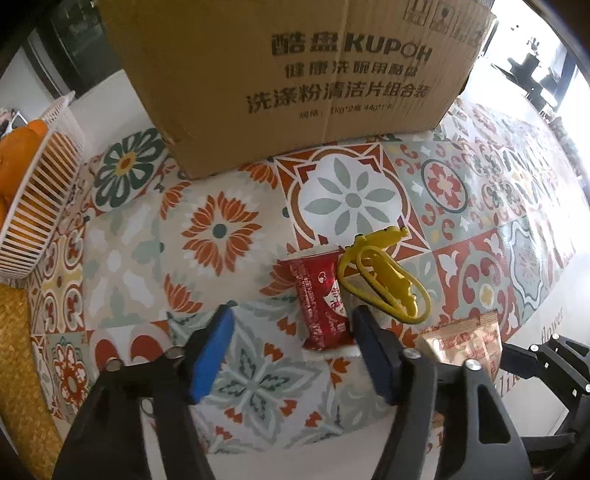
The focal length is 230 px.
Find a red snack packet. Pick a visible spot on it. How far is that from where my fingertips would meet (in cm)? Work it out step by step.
Where the fingertips would meet: at (292, 310), depth ≈ 13.1 cm
Red snack packet: at (322, 301), depth ≈ 11.3 cm
Forward = object depth − fingertip depth = 11.3 − 13.1 = -1.8 cm
Right of the fingertips ≈ 1.6 cm
Down from the fingertips ≈ -0.9 cm
Total distance = √(forward² + right² + down²) = √((-1.8)² + 1.6² + (-0.9)²) = 2.6 cm
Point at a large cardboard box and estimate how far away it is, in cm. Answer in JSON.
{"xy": [295, 74], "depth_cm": 9.2}
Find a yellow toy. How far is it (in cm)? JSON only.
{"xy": [383, 280], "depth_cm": 11.9}
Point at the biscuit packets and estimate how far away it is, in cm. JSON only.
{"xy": [464, 343], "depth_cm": 10.0}
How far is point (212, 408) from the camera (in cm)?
11.0
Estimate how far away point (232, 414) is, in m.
0.110
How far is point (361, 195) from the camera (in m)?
0.151
